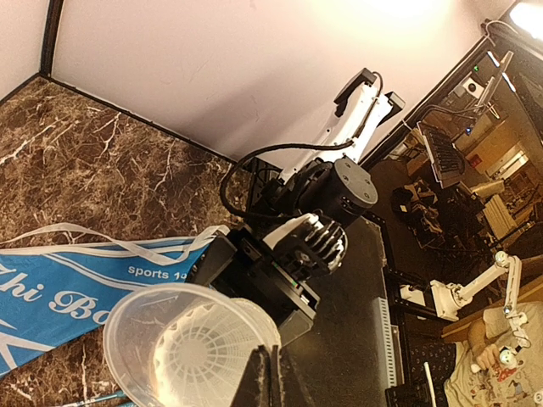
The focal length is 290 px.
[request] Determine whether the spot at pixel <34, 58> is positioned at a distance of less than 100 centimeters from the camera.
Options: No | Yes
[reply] Yes
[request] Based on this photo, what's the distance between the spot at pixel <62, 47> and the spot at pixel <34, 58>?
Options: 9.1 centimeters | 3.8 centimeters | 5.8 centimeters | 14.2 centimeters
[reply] 9.1 centimeters
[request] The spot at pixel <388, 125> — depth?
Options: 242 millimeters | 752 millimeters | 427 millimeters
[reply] 752 millimeters
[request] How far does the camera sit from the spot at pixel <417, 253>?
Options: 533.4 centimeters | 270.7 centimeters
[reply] 270.7 centimeters
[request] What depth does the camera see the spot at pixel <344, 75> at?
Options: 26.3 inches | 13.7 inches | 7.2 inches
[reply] 26.3 inches
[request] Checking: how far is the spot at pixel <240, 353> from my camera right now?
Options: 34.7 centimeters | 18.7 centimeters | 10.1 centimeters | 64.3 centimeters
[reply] 10.1 centimeters
